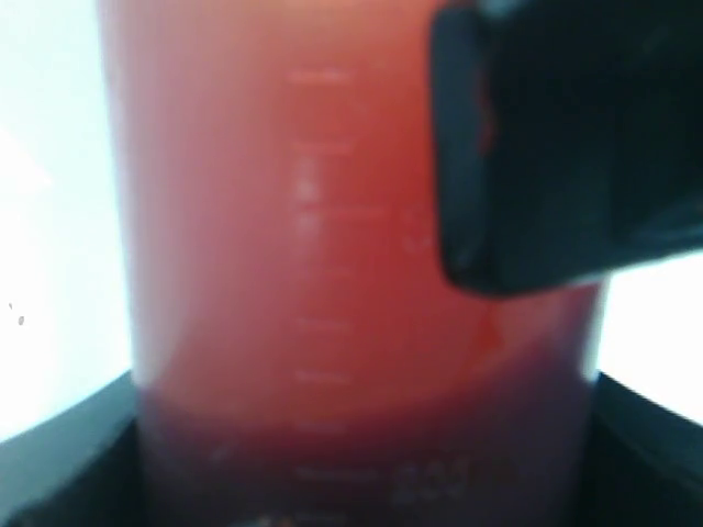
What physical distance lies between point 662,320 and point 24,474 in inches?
19.80

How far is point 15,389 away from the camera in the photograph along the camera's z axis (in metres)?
0.469

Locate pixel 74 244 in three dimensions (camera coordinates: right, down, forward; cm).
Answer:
(-25.7, 0.5, 50.8)

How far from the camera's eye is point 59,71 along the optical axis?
0.477 metres

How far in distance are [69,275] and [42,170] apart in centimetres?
10.0

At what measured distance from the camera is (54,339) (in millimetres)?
498

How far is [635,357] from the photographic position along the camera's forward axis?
0.439 meters

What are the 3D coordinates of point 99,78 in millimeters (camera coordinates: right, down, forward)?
(-235, -151, 513)

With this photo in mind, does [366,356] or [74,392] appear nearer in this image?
[366,356]

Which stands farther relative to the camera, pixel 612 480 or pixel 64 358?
pixel 64 358

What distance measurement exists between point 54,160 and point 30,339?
0.159 meters

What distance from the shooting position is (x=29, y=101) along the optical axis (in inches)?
17.88

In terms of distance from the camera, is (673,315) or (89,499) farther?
(673,315)

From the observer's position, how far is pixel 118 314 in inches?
21.75

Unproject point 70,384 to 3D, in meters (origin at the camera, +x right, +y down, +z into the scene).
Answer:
(-0.261, 0.136, 0.511)

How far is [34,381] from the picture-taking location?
48.3 centimetres

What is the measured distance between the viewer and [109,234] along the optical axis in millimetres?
540

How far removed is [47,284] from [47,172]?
10.1 centimetres

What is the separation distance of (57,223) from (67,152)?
0.212 feet

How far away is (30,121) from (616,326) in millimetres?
526

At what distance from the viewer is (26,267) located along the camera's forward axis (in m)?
0.475
